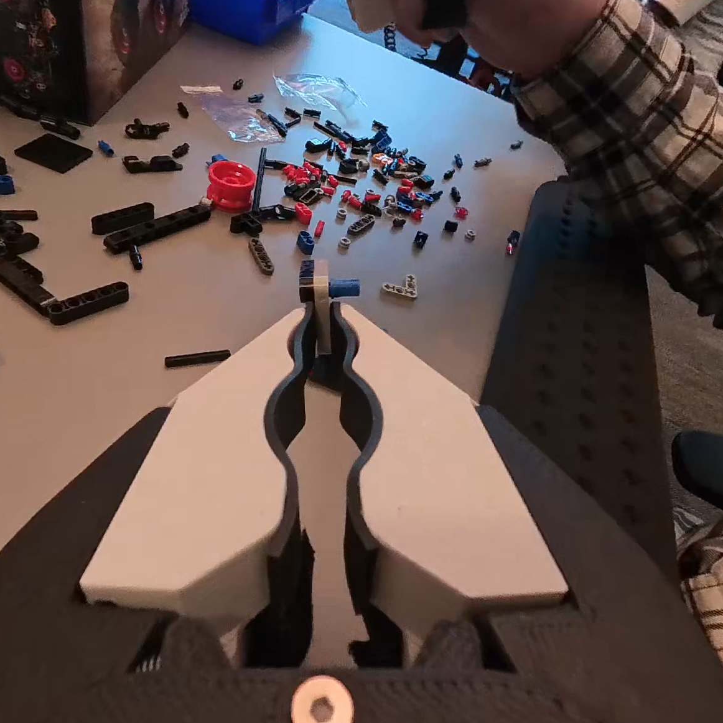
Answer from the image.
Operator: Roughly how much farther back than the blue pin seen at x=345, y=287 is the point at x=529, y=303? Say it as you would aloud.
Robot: nineteen centimetres
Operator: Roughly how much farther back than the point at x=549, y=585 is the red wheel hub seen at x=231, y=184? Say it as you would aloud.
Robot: twenty-six centimetres
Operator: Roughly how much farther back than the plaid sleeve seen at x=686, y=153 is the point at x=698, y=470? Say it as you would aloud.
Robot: eleven centimetres
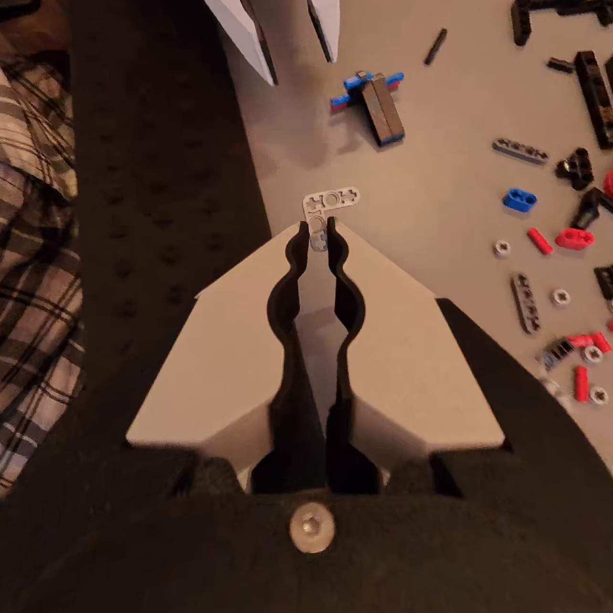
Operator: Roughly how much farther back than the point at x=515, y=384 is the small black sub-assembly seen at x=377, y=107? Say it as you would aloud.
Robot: fourteen centimetres
